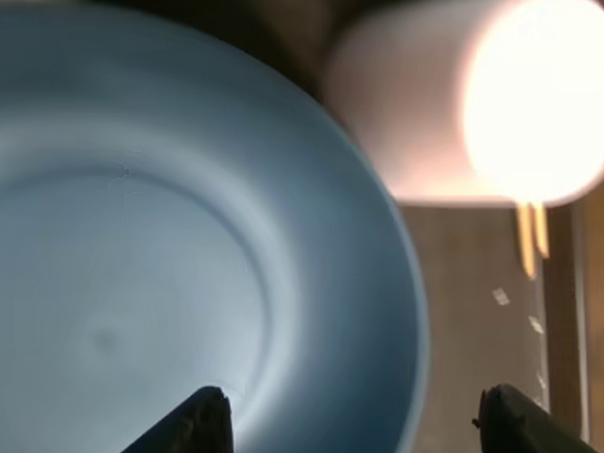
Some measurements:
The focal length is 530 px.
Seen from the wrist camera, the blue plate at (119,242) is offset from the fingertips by 7.6 cm to the left.
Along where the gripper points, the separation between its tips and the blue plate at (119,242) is 8.2 cm.
